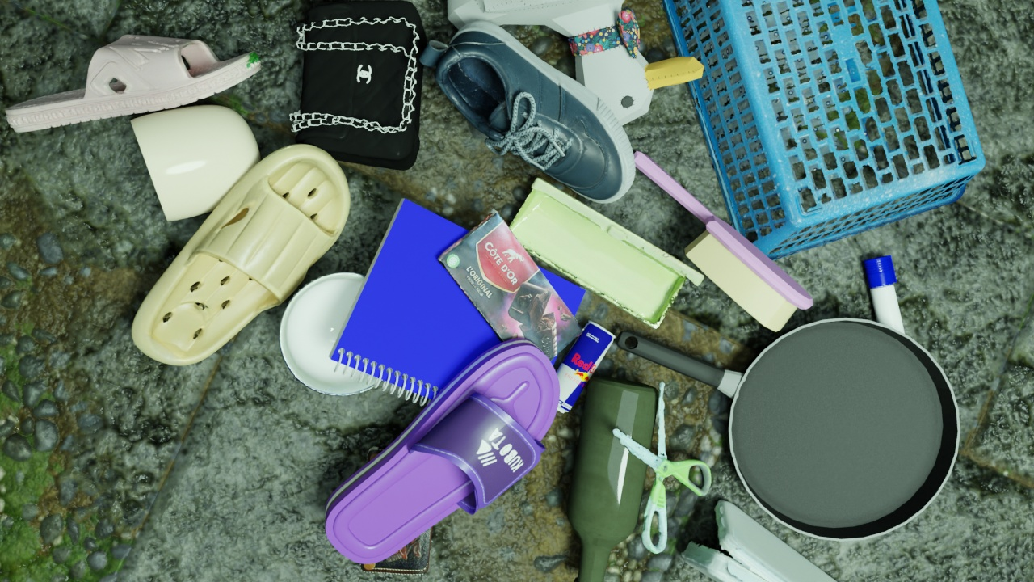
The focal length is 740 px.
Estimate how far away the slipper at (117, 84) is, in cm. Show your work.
Edge pixels: (6, 109), (260, 67)
Real size across the line of sight ≈ 24.3 cm
Apparent size = √((260 - 6)² + (109 - 67)²) = 257 px
Depth = focal length · real size / apparent size = 740 · 24.3 / 257 = 70.0 cm
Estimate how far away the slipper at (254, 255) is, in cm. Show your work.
Edge pixels: (329, 154), (157, 360)
Real size across the line of sight ≈ 25.3 cm
Apparent size = √((329 - 157)² + (360 - 154)²) = 268 px
Depth = focal length · real size / apparent size = 740 · 25.3 / 268 = 69.9 cm
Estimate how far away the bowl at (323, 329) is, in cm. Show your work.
Edge pixels: (332, 273), (332, 395)
Real size across the line of sight ≈ 11.9 cm
Apparent size = 395 - 273 = 122 px
Depth = focal length · real size / apparent size = 740 · 11.9 / 122 = 72.2 cm
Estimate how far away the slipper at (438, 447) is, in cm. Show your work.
Edge pixels: (342, 554), (550, 359)
Real size across the line of sight ≈ 26.3 cm
Apparent size = √((550 - 342)² + (554 - 359)²) = 285 px
Depth = focal length · real size / apparent size = 740 · 26.3 / 285 = 68.3 cm
